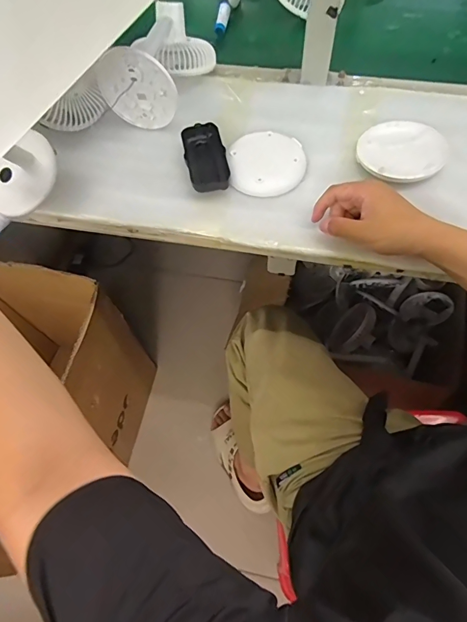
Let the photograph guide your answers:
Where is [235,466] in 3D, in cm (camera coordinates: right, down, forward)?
(0.4, 39.0, 101.2)

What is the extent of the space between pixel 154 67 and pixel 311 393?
48.4cm

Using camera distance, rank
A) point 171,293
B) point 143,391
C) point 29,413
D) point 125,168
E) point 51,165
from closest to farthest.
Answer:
point 29,413
point 51,165
point 125,168
point 143,391
point 171,293

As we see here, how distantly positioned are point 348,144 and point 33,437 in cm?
53.8

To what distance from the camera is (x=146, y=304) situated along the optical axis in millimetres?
1509

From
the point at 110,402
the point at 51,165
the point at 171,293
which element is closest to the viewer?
the point at 51,165

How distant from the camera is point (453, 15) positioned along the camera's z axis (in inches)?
27.55

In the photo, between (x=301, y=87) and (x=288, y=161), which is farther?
(x=301, y=87)

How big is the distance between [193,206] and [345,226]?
19.5 centimetres

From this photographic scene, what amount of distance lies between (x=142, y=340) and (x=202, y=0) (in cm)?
107.0

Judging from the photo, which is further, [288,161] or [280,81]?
[280,81]

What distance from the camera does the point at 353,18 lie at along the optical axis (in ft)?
2.409

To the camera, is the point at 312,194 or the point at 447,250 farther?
the point at 312,194

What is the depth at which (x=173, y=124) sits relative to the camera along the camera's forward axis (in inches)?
23.49

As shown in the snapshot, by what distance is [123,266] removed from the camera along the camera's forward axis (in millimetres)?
1451

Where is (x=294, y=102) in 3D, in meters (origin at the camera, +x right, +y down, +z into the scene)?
(0.092, -0.312, 0.602)

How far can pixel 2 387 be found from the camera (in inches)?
10.71

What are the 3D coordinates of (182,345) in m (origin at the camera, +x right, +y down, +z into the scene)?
(-0.199, 0.135, 1.567)

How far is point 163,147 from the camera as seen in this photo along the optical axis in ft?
1.894

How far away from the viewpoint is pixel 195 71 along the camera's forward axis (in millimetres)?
612

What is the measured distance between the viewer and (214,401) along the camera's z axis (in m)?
1.602

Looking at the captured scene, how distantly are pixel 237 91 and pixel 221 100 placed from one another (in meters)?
0.038

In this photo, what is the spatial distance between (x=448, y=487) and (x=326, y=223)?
300 millimetres
